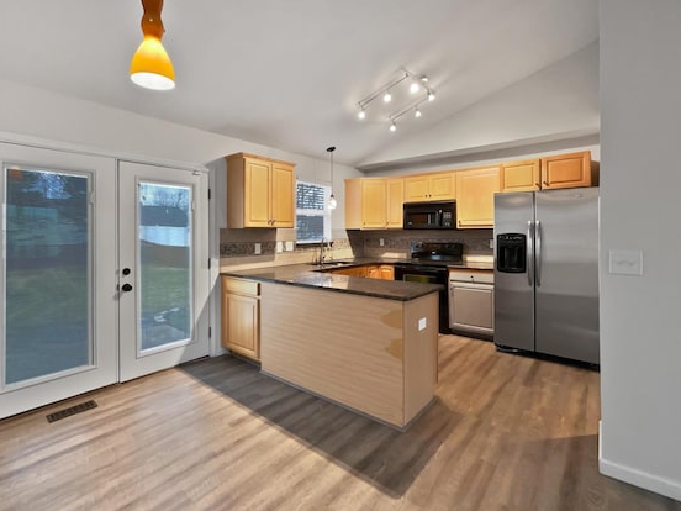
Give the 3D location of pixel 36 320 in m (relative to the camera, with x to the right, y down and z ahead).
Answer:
(-2.46, 0.52, 2.56)

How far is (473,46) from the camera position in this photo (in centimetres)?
340

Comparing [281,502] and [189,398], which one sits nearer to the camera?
[281,502]

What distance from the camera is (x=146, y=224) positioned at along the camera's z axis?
10.5ft

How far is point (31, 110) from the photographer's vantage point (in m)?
2.47

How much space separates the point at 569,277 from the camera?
3.67m

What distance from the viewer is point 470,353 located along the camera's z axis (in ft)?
13.1

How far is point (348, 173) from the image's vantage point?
585cm

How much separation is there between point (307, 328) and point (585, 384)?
2.62m

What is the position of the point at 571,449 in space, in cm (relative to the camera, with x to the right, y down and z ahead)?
(147, 124, 223)

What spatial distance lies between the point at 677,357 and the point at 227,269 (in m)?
3.73

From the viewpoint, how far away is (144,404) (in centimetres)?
269

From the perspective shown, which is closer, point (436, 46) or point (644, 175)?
point (644, 175)

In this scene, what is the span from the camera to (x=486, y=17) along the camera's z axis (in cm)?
302

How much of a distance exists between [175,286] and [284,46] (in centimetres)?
253

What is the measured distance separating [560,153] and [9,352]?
597 centimetres

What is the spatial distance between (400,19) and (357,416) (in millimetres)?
3197

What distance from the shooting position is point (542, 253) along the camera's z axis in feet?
12.5

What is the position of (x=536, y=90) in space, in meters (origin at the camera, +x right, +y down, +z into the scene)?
(2.28, -1.94, 4.12)

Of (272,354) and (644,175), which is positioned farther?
(272,354)

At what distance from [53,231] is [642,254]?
4.04 m

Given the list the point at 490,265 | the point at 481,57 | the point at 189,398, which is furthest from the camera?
the point at 490,265

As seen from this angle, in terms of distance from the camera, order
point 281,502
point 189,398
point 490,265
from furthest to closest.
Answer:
point 490,265
point 189,398
point 281,502
